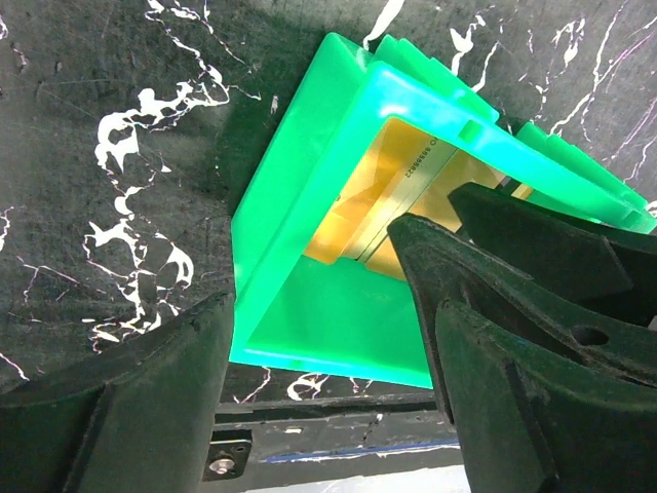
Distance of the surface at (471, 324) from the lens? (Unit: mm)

113 millimetres

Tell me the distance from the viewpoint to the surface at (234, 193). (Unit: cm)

21.6 centimetres

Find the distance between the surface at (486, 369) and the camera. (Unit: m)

0.097 metres

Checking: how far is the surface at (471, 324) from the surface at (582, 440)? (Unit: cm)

5.4 centimetres

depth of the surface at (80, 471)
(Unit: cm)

6.3 centimetres

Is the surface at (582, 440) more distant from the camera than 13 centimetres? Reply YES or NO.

NO

